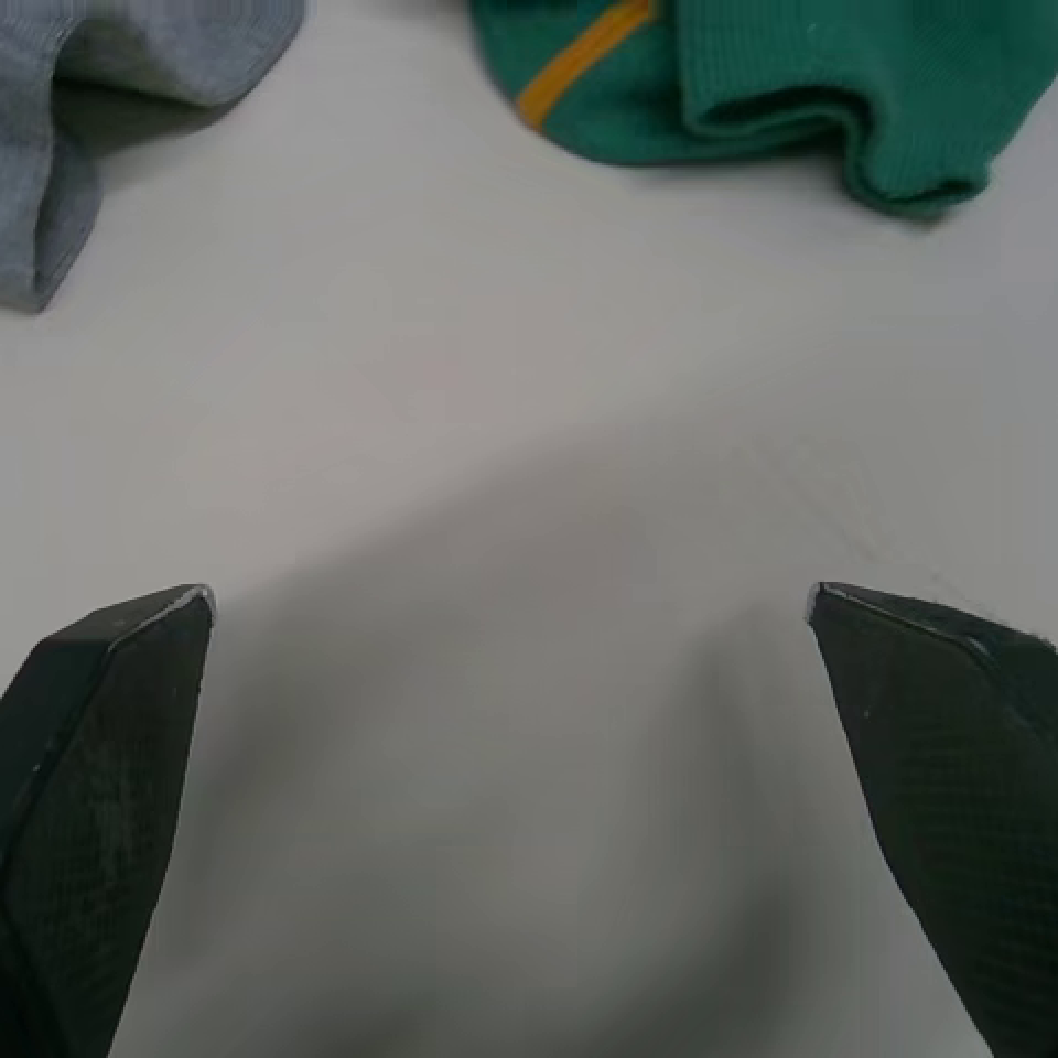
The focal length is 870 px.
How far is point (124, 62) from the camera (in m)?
0.149
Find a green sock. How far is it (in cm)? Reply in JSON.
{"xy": [768, 76], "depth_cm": 14.8}
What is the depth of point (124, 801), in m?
0.074
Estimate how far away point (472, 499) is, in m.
0.138
